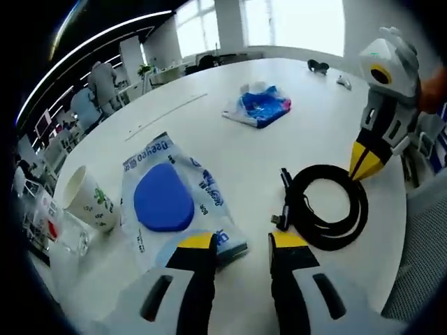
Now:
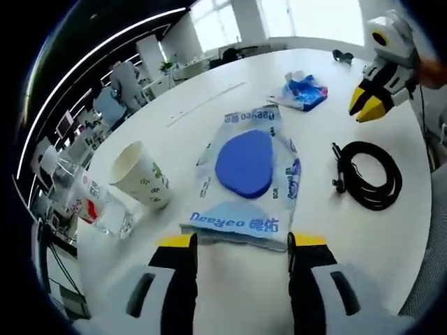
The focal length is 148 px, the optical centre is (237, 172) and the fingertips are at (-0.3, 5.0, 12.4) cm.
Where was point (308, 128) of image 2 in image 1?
[259, 148]
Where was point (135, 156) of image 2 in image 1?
[78, 184]
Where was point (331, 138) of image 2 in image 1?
[284, 160]
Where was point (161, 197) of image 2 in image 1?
[106, 222]
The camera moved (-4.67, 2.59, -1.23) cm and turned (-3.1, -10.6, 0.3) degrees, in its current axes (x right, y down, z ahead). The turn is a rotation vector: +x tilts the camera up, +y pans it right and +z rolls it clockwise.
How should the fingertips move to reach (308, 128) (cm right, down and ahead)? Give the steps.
Same point in image 1: (259, 148)
Lens distortion: too large to triangulate
Depth ≈ 21.6 cm
Right of the camera ≈ 11.6 cm
Down from the camera ≈ -7.1 cm
From the fingertips = (right, down, depth) - fingertips = (11.6, -7.1, 21.6) - (-0.3, 5.0, 12.4) = (11.9, -12.1, 9.2) cm
Between the fingers? no
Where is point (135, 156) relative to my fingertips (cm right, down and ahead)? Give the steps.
Same point in image 1: (78, 184)
Lens distortion: too large to triangulate
Depth ≈ 16.9 cm
Right of the camera ≈ -14.1 cm
Down from the camera ≈ -2.2 cm
From the fingertips = (right, down, depth) - fingertips = (-14.1, -2.2, 16.9) - (-0.3, 5.0, 12.4) = (-13.8, -7.2, 4.5) cm
Between the fingers? no
